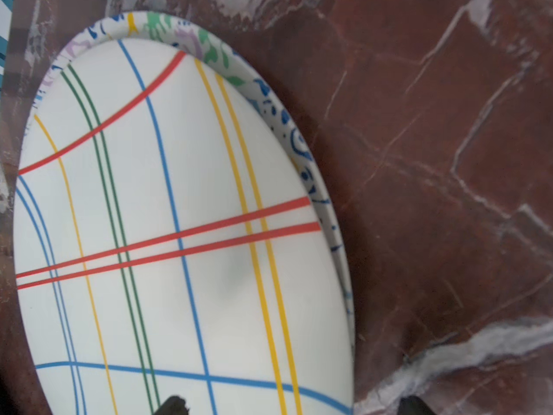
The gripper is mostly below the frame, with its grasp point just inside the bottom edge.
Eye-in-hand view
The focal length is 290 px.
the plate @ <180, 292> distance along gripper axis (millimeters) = 57
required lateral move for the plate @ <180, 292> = left
